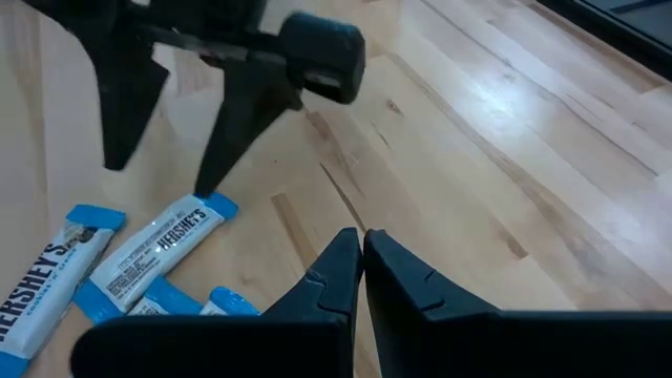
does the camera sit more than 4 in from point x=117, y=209 yes
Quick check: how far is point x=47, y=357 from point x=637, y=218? 14.9 in
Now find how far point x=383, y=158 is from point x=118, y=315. 7.8 in
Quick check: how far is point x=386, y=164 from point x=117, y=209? 7.5 in
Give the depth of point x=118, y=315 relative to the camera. 7.3 in
